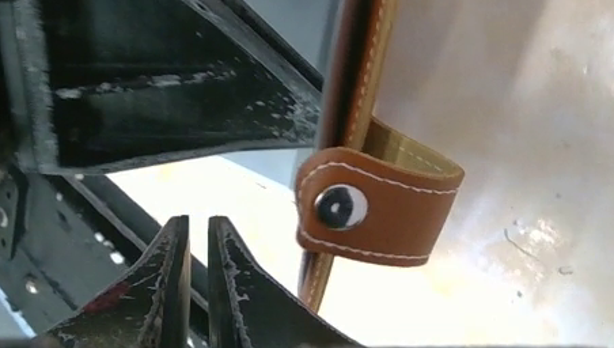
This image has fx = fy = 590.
distance the spot at x=140, y=195 and the spot at x=383, y=313
(in cm) Digits only.
14.2
distance the spot at x=480, y=324 and the spot at x=243, y=215
(in cm) Digits only.
10.4
need distance the spot at x=59, y=313 to the spot at x=265, y=52
(in cm) Digits only.
28.5
which is nearer, the spot at x=265, y=52 or the spot at x=140, y=195
spot at x=265, y=52
how far away is the spot at x=480, y=324 from the camera in this shot
(in cm) Digits only.
20.2
Tell me the distance from the viewpoint to the spot at x=243, y=215. (in cm) Digits only.
25.7
